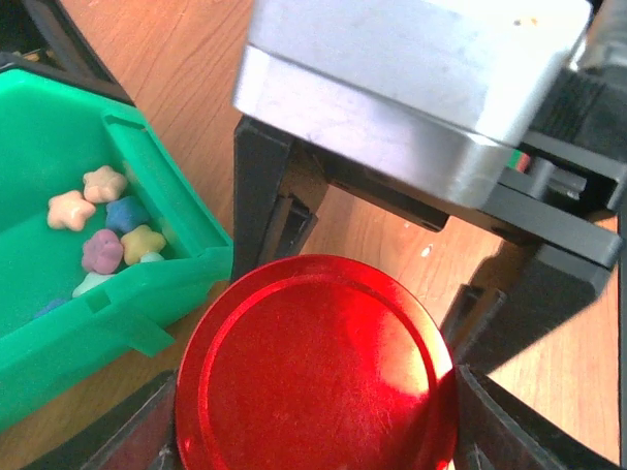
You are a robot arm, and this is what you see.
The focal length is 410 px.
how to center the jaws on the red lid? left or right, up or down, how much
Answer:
0.0 inches to the left / 0.3 inches up
